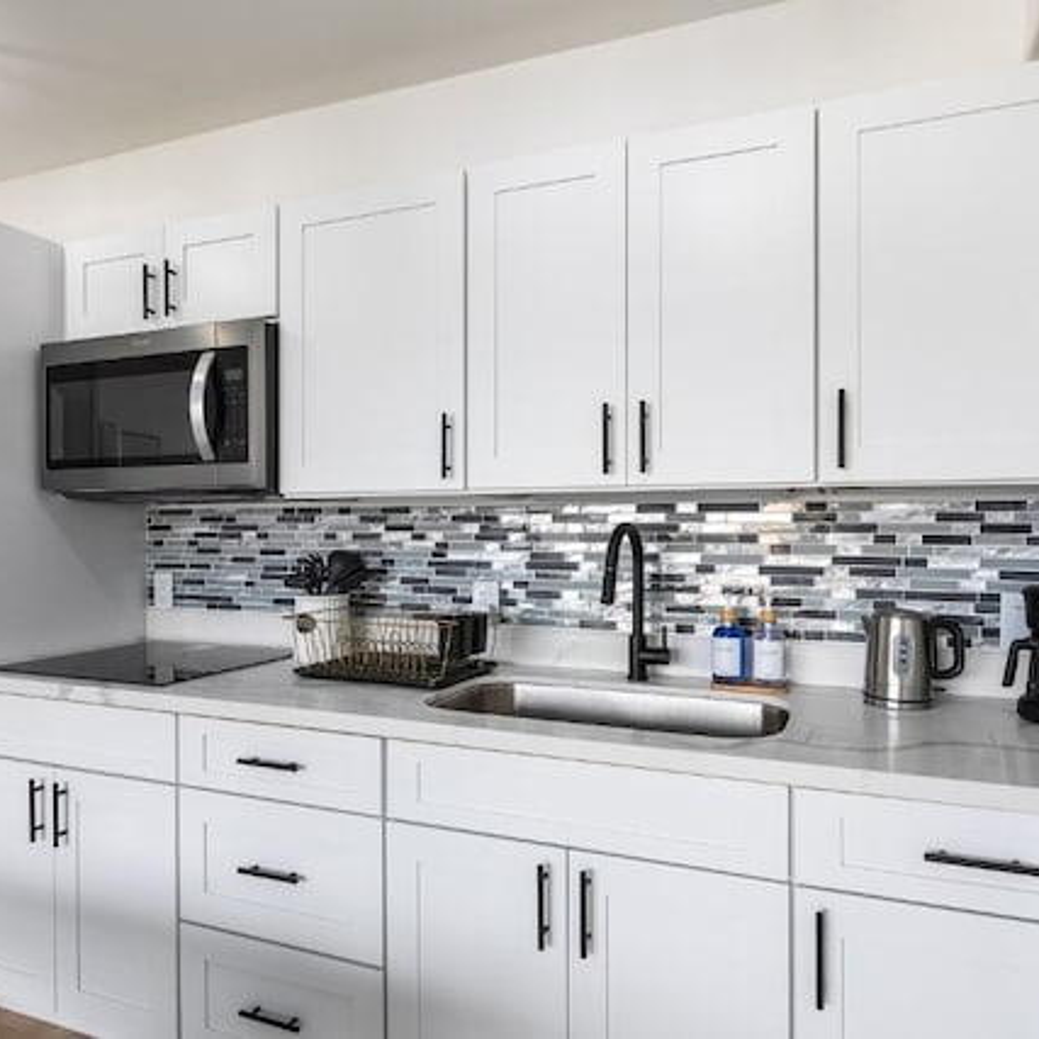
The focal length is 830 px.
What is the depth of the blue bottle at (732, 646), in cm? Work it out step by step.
Endpoints: (730, 607), (730, 684)
Real size ≈ 17.4 cm
Size in pixels = 684 - 607 = 77 px
Distance from the camera = focal length · real size / size in pixels = 830 · 17.4 / 77 = 187.6 cm
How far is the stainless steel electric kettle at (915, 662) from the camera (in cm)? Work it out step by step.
Endpoints: (893, 604), (893, 708)
Real size ≈ 21.1 cm
Size in pixels = 708 - 604 = 104 px
Distance from the camera = focal length · real size / size in pixels = 830 · 21.1 / 104 = 168.4 cm
